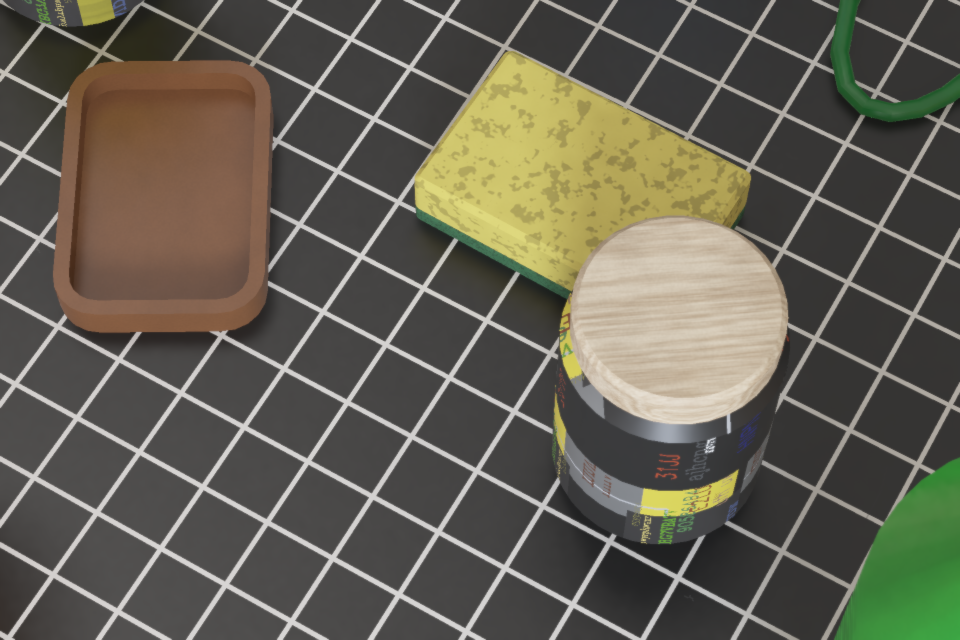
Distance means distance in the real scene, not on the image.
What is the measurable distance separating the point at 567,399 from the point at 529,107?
136 mm

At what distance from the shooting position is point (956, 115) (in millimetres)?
824

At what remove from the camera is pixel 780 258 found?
798mm

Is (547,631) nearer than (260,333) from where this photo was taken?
Yes

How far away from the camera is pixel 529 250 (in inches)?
30.56

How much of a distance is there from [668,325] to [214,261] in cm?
18.9

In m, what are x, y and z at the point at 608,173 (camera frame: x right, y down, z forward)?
(0.042, -0.048, 0.783)

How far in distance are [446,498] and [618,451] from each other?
0.09 m

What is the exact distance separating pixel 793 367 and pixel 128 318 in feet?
0.72

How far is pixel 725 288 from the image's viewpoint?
676 mm

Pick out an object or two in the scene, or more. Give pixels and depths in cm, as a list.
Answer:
- jar [668,378]: 66.3 cm
- sponge [562,174]: 78.3 cm

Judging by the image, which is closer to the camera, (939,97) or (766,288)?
(766,288)

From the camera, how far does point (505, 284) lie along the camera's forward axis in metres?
0.79

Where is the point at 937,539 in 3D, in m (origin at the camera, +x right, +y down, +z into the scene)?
(0.092, 0.044, 0.478)

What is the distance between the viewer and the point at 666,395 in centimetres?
66.1

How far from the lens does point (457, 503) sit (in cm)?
75.7

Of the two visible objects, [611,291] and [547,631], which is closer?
[611,291]

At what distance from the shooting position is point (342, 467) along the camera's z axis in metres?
0.76
